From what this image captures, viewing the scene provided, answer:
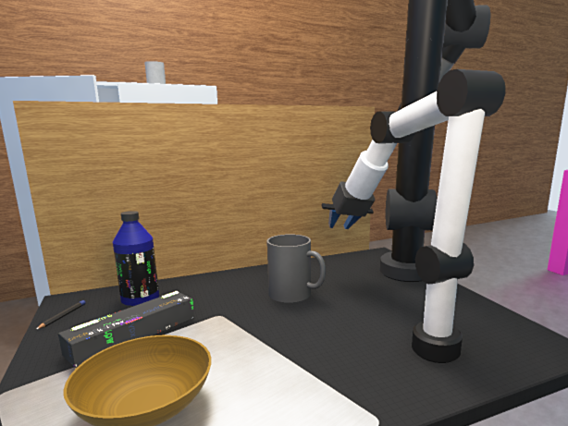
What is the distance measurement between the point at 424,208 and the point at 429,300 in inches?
11.93

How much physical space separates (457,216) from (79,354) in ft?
1.79

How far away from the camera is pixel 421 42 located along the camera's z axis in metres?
0.72

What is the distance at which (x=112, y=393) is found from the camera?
1.618ft

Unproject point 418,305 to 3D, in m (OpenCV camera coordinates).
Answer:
(0.252, 0.173, 0.720)

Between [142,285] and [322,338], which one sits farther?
[142,285]

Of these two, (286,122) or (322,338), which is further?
(286,122)

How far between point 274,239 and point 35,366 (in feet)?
1.40

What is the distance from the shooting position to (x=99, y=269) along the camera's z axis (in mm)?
936

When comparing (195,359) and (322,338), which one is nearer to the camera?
(195,359)

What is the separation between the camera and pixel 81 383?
0.47m

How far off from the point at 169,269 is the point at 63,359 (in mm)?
408

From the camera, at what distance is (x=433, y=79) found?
73.7 cm

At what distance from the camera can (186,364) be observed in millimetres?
524

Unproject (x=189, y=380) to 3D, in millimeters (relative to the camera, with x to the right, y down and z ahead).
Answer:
(-119, 213, 505)

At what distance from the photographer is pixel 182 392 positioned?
494 mm

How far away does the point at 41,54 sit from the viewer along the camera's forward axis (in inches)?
92.54

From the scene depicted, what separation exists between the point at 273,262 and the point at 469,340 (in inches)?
14.19

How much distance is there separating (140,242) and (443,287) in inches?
20.73

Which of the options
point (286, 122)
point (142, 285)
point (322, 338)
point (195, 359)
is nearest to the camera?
point (195, 359)

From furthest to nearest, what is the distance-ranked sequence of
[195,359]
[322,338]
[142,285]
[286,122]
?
[286,122], [142,285], [322,338], [195,359]

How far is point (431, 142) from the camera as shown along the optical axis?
0.78m

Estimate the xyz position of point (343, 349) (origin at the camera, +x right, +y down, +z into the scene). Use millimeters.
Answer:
(90, 206, 585)
